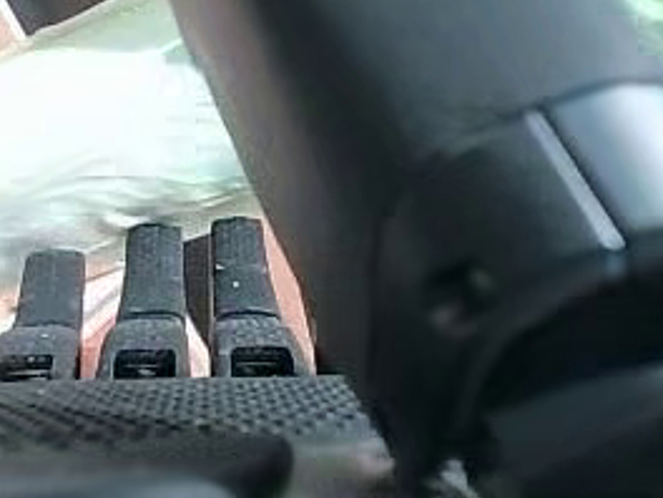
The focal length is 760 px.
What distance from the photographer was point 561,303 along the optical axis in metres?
0.055

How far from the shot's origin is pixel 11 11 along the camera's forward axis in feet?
1.741

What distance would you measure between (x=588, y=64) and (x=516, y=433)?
0.091ft

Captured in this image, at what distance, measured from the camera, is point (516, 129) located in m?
0.056

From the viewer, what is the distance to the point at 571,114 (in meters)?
0.057

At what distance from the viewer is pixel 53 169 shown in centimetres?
15.4

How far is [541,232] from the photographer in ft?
0.179

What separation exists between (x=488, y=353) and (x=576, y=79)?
21mm

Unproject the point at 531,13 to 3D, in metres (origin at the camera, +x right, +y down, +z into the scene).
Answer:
(0.015, -0.018, 0.059)

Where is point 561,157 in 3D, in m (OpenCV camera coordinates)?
(0.016, -0.007, 0.056)

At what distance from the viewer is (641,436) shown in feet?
0.200

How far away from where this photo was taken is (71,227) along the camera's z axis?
15.7 cm

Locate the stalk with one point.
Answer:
[36,149]
